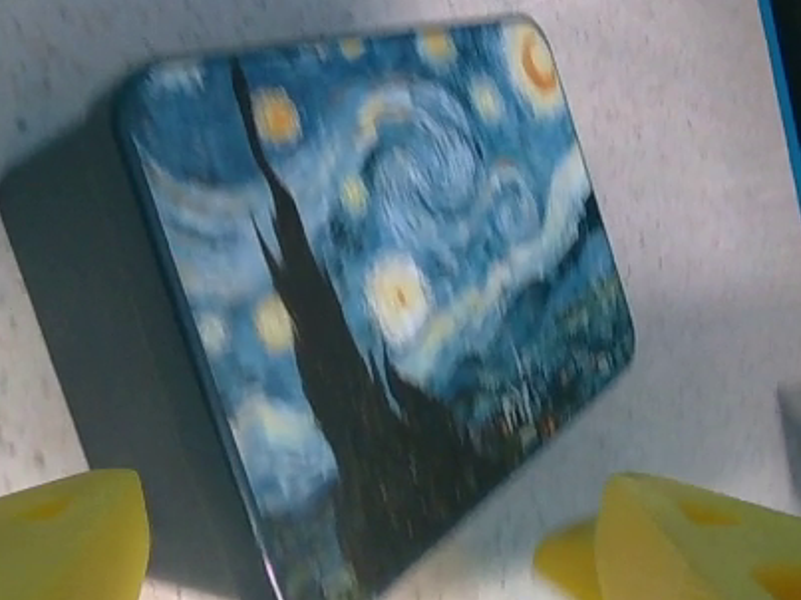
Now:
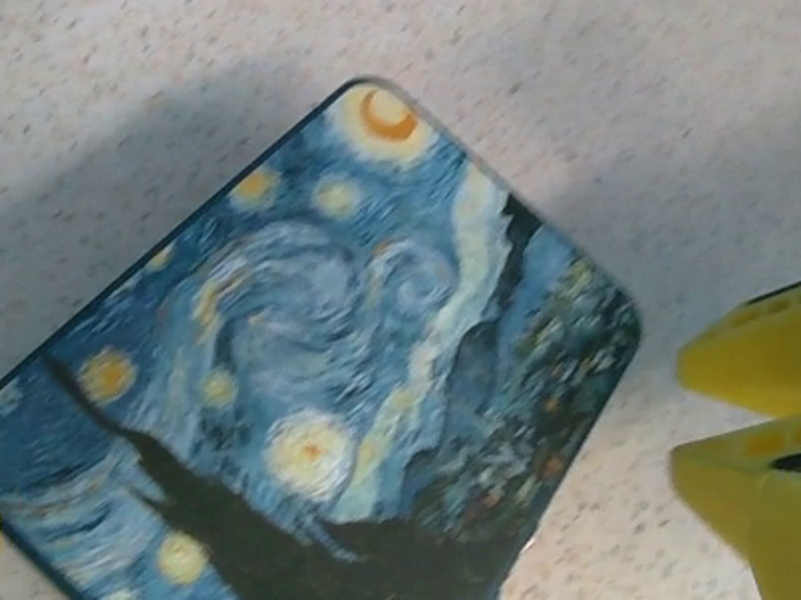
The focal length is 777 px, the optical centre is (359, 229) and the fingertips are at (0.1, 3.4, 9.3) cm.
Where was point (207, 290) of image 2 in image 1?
[375, 102]
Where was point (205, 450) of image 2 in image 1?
[327, 242]
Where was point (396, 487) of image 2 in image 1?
[448, 374]
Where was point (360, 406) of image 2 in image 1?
[445, 284]
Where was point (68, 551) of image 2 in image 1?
[185, 248]
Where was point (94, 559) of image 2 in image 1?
[204, 271]
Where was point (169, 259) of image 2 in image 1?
[359, 57]
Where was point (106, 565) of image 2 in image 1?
[212, 283]
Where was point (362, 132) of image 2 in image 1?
[519, 62]
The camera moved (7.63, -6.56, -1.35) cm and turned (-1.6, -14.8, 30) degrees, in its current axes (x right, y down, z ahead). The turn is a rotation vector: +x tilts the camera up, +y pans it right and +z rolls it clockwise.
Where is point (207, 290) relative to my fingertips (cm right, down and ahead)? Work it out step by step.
Same point in image 1: (375, 102)
Lens distortion: small
Without the rotation = (375, 102) rotated by (1.6, 14.8, -30) degrees = (497, 33)
Shift in x = 497 − 207 = 290 px
Pixels from centre = 497 − 359 = 138 px
Depth = (focal length × move right − pixels from centre × move ahead) ÷ shift = (777 × 7.63 − 138 × (-1.35)) ÷ 290 = (5928.51 − (-186.3)) ÷ 290 = 6114.81 ÷ 290 = 21.1 cm
Right of the camera = (x − centre x) × depth ÷ focal length = (207 − 359) × 21.1 ÷ 777 = -4.1 cm
Down from the camera = (y − centre y) × depth ÷ focal length = (290 − 229) × 21.1 ÷ 777 = 1.7 cm
Offset = (right, down, depth) − fingertips = (-4.1, 1.7, 21.1) − (0.1, 3.4, 9.3) = (-4.2, -1.7, 11.8) cm
Between the fingers? no
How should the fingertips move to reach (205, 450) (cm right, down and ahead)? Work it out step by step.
Same point in image 1: (327, 242)
Lens distortion: small
Without the rotation = (327, 242) rotated by (1.6, 14.8, -30) degrees = (527, 183)
Shift in x = 527 − 205 = 322 px
Pixels from centre = 527 − 359 = 168 px
Depth = (focal length × move right − pixels from centre × move ahead) ÷ shift = (777 × 7.63 − 168 × (-1.35)) ÷ 322 = (5928.51 − (-226.8)) ÷ 322 = 6155.31 ÷ 322 = 19.1 cm
Right of the camera = (x − centre x) × depth ÷ focal length = (205 − 359) × 19.1 ÷ 777 = -3.8 cm
Down from the camera = (y − centre y) × depth ÷ focal length = (450 − 229) × 19.1 ÷ 777 = 5.4 cm
Offset = (right, down, depth) − fingertips = (-3.8, 5.4, 19.1) − (0.1, 3.4, 9.3) = (-3.9, 2.0, 9.8) cm
Between the fingers? no
